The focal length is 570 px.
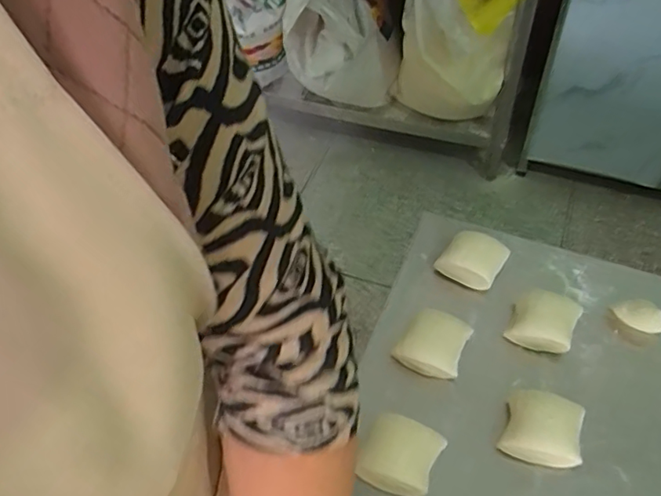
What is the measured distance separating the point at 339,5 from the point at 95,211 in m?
1.39

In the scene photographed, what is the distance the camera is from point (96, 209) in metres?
0.16

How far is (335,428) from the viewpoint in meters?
0.33

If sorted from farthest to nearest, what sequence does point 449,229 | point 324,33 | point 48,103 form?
point 324,33, point 449,229, point 48,103

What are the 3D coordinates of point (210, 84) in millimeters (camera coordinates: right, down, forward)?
(-45, -61, 215)

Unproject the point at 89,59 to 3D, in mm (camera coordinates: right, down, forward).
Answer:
(-60, -48, 147)

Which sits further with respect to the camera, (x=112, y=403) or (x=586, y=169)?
(x=586, y=169)

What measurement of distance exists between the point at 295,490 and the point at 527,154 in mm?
1527

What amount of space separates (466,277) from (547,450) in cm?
20.1

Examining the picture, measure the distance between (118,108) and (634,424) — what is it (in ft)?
1.82

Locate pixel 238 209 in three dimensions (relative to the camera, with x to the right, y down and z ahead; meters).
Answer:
(-0.039, -0.017, 0.244)

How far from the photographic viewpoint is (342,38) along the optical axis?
4.596 ft

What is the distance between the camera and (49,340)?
0.519 ft

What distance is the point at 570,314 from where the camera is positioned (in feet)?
1.90

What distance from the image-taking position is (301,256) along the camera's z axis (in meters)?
0.29

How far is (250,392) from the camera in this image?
1.047 feet

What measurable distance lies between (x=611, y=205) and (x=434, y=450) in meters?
1.34

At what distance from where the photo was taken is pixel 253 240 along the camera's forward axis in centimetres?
26.0

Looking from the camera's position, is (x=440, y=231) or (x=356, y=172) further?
(x=356, y=172)

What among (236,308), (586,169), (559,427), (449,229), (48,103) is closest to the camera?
(48,103)

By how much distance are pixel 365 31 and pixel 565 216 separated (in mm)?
772

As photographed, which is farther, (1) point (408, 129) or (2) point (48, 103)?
(1) point (408, 129)

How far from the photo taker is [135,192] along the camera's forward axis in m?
0.16
